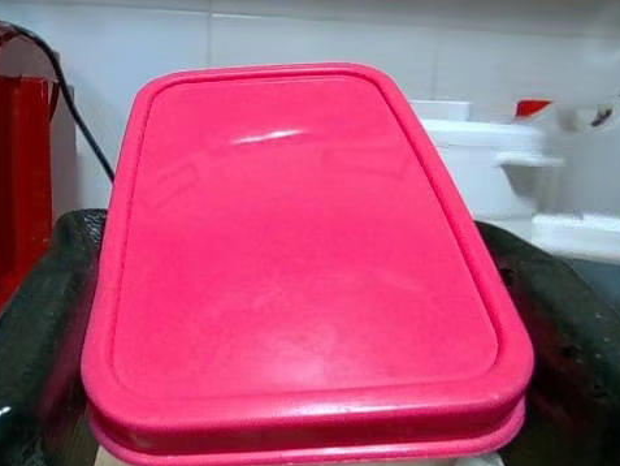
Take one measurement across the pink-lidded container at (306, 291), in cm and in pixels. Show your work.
Real size ≈ 5.4 cm
Endpoints: (97, 295), (505, 289)
Apparent size = √((505 - 97)² + (295 - 289)²) = 408 px
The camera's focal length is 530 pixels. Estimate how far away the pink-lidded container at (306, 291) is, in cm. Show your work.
Distance = focal length × real size / apparent size = 530 × 5.4 / 408 = 7.0 cm
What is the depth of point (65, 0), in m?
0.61
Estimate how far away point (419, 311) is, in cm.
6.8
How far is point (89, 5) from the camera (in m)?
0.61
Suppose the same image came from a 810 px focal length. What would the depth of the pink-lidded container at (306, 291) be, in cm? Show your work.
Distance = focal length × real size / apparent size = 810 × 5.4 / 408 = 10.7 cm
